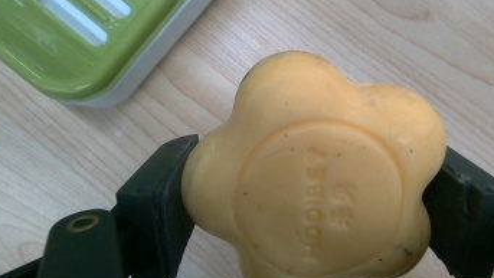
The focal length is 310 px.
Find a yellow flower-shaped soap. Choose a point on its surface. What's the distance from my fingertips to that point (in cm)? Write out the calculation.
Where the fingertips would meet: at (307, 164), depth ≈ 11.2 cm
Yellow flower-shaped soap: at (307, 176), depth ≈ 6.3 cm
Forward = object depth − fingertip depth = 6.3 − 11.2 = -4.9 cm
Right of the fingertips ≈ -0.4 cm
Down from the fingertips ≈ -0.1 cm
Total distance = √(forward² + right² + down²) = √((-4.9)² + (-0.4)² + (-0.1)²) = 4.9 cm
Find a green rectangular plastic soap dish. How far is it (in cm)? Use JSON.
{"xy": [81, 29], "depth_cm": 14.8}
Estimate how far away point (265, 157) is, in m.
0.064
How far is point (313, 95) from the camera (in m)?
0.063
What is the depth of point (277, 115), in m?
0.063
